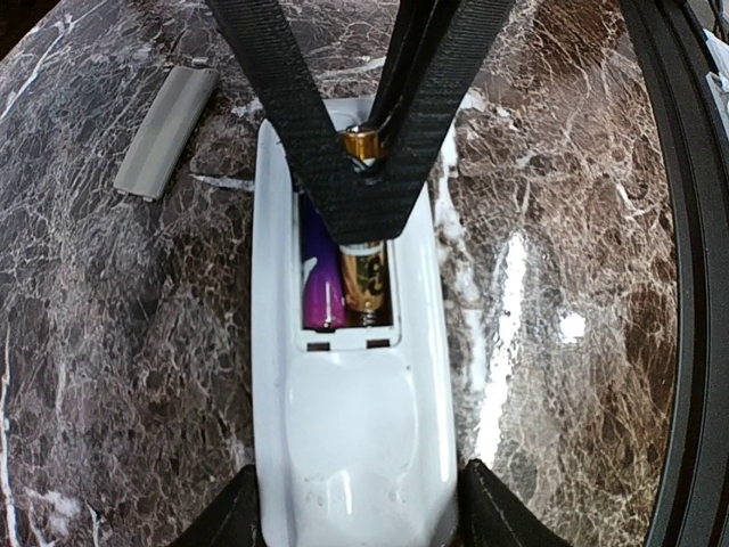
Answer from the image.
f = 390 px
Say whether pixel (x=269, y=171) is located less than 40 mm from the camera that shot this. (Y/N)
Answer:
N
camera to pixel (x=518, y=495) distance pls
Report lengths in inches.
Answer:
Roughly 3.7 in from the viewpoint.
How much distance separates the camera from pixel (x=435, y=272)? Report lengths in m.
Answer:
Close to 0.097 m.
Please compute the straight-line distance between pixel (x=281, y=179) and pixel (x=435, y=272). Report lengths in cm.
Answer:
~4.8 cm
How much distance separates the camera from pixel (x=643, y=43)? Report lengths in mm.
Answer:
153 mm, roughly.
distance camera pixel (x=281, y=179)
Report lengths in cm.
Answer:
Depth: 10.4 cm.
